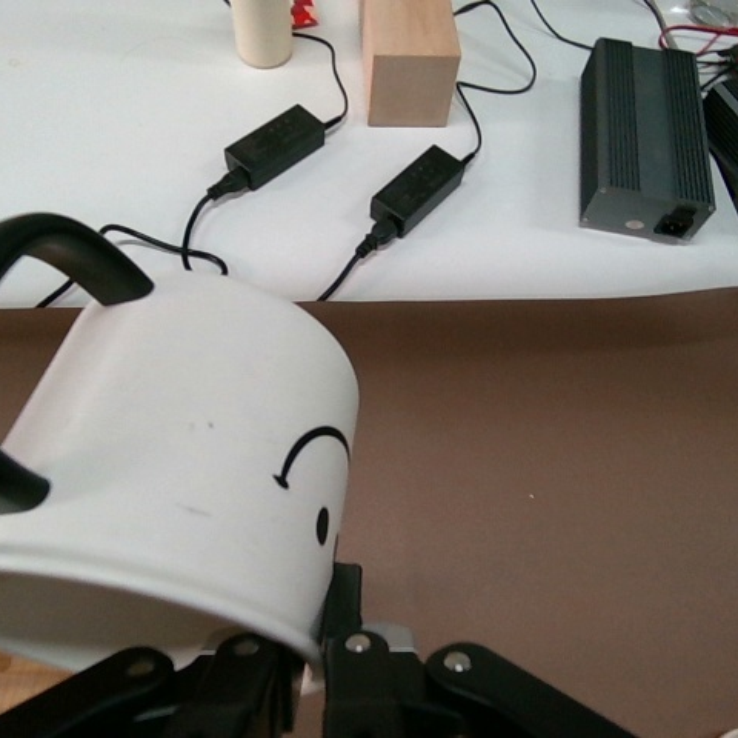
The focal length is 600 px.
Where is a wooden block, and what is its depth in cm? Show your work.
Pixel: (411, 49)
Endpoints: (363, 63), (458, 63)
Apparent size = 458 - 363 = 95 px
True size ≈ 10.2 cm
Distance from the camera = focal length × true size / apparent size = 600 × 10.2 / 95 = 64.4 cm
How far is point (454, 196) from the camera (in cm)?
65.4
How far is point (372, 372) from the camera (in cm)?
53.8
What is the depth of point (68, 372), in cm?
12.2
